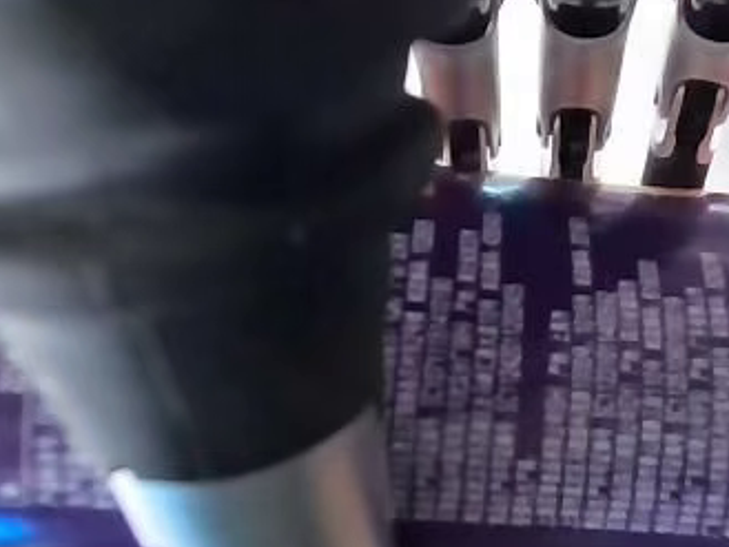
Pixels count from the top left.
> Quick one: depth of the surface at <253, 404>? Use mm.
63 millimeters.
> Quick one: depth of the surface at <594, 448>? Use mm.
85 millimeters.
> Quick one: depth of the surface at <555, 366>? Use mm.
88 millimeters.
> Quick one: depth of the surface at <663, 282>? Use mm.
94 millimeters.
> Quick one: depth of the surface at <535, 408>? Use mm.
87 millimeters.
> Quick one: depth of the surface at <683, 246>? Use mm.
98 millimeters.
